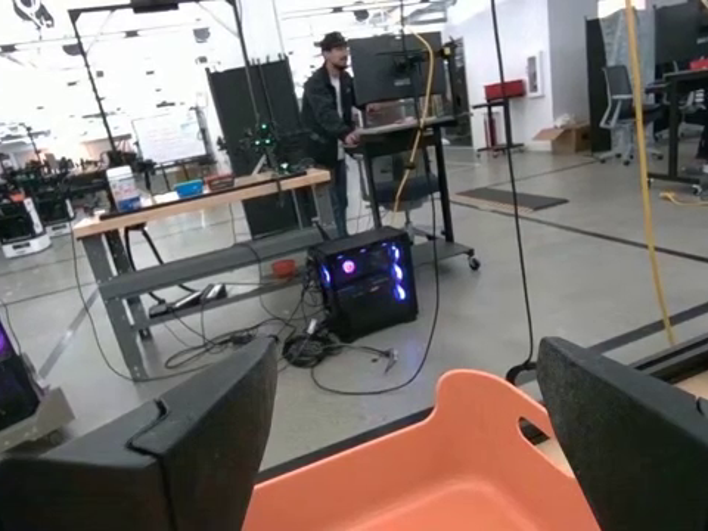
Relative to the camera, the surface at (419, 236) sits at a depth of 112 inches.
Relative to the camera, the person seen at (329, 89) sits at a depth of 100 inches.
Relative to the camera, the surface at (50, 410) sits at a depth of 67 inches.
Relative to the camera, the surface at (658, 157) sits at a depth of 154 inches.
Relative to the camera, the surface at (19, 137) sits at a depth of 162 inches.
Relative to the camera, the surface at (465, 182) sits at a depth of 170 inches.
